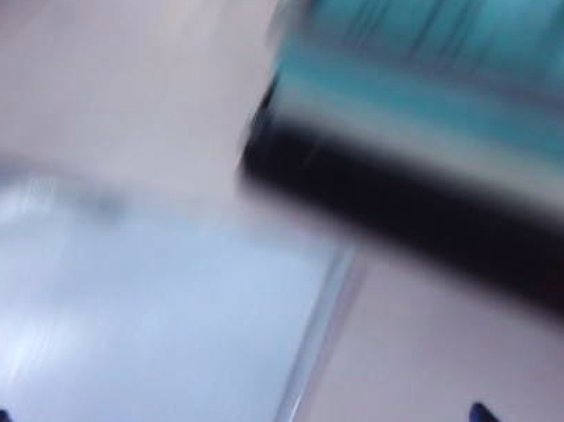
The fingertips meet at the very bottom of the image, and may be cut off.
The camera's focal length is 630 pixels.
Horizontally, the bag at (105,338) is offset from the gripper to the left.
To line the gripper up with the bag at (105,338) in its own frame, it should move 12.4 centimeters left and 22.4 centimeters down.
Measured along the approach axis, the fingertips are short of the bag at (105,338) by 22.4 centimeters.
